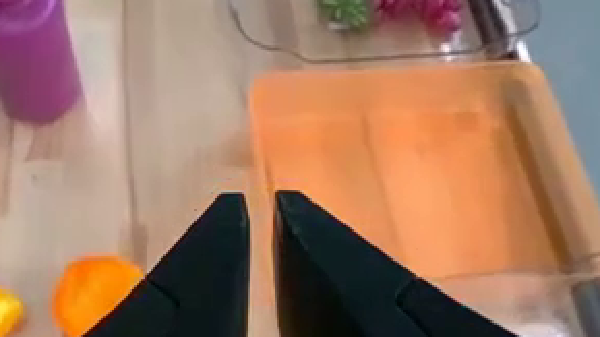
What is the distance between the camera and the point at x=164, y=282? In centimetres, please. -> approximately 7.4 centimetres
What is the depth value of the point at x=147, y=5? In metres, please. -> approximately 0.640 metres
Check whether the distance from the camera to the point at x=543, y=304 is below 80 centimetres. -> yes
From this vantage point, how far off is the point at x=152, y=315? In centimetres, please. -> approximately 6.7 centimetres
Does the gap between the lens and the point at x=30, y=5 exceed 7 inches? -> yes
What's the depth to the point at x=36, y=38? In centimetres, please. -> approximately 46.7 centimetres
